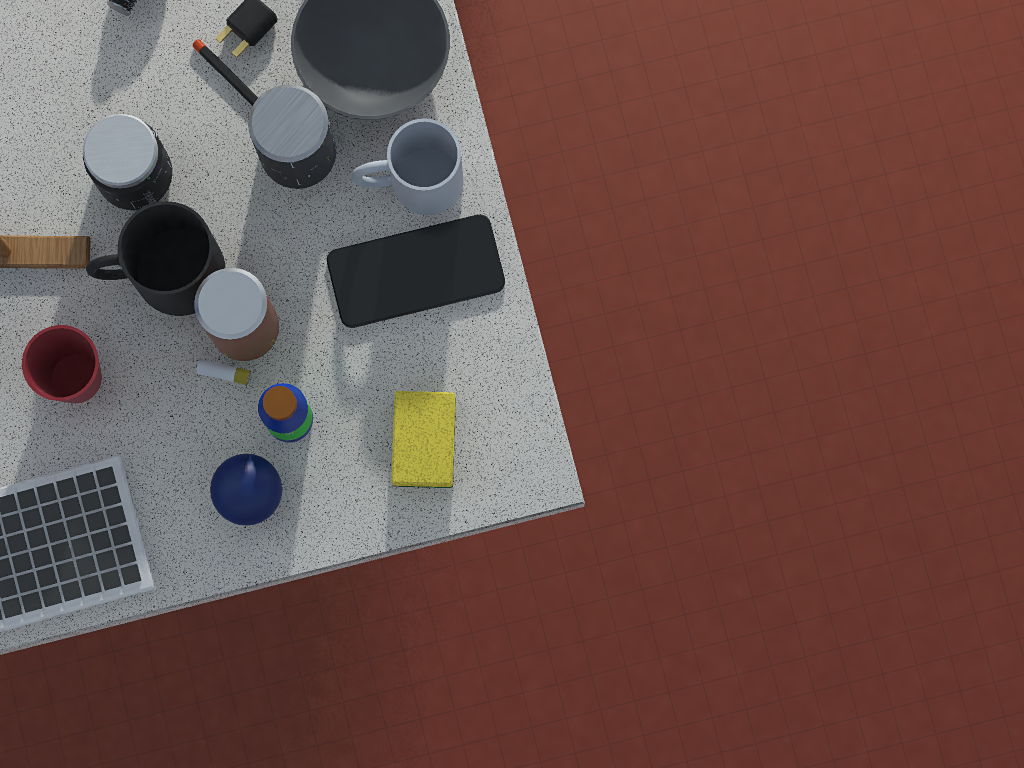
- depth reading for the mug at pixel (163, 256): 2.43 m.
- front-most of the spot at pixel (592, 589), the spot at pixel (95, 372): The spot at pixel (95, 372).
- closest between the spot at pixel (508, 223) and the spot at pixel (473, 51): The spot at pixel (508, 223).
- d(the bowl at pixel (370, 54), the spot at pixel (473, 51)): 0.99 m.
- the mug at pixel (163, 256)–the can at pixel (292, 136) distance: 0.19 m.
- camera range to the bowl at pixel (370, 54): 2.46 m.
